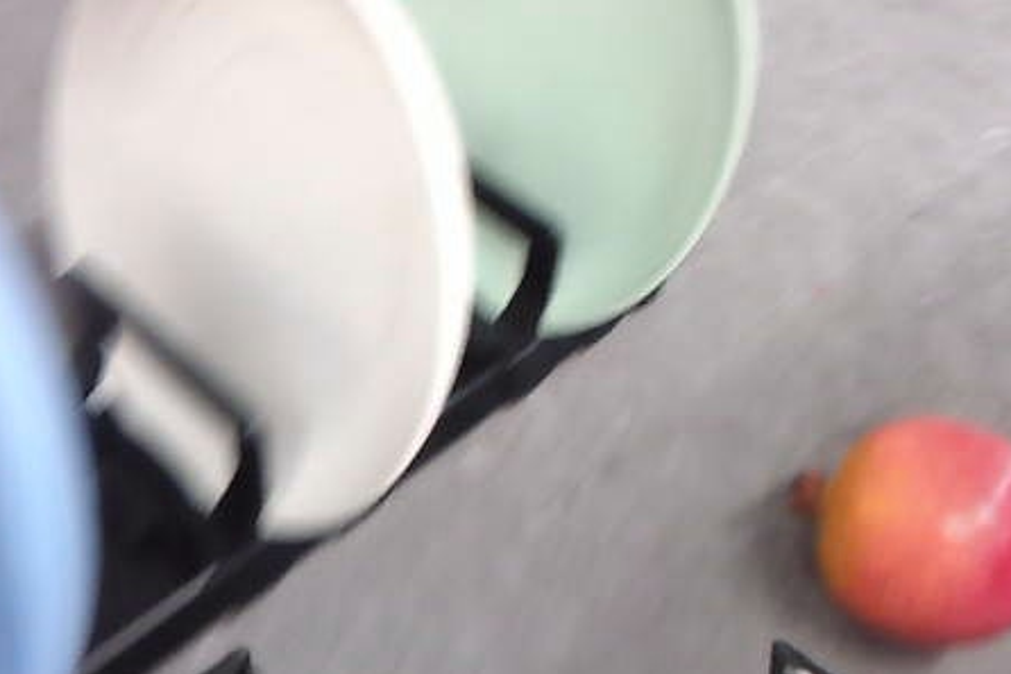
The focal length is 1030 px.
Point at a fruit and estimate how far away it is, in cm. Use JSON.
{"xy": [935, 511], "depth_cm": 34.7}
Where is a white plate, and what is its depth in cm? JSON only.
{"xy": [261, 178], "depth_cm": 37.1}
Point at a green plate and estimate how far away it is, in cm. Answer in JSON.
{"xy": [588, 14], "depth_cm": 42.7}
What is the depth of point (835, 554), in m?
0.372
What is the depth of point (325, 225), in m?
0.357
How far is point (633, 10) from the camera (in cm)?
41.1
